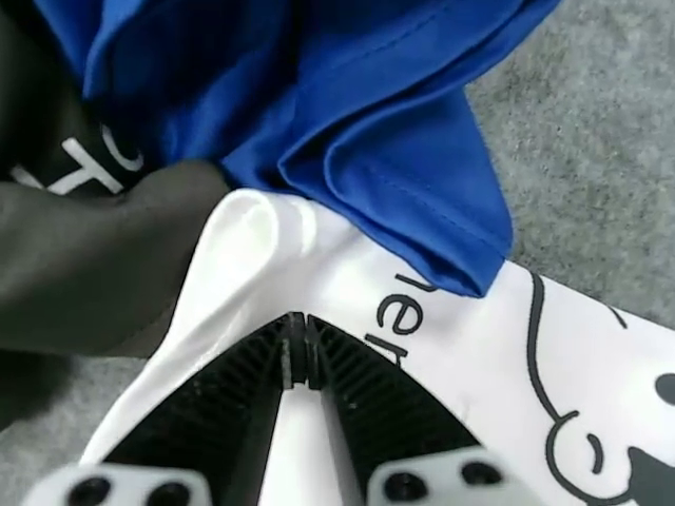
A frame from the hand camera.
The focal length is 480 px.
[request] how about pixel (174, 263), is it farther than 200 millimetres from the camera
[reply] no
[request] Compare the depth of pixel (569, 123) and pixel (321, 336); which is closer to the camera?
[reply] pixel (321, 336)
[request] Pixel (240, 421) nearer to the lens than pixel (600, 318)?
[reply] yes
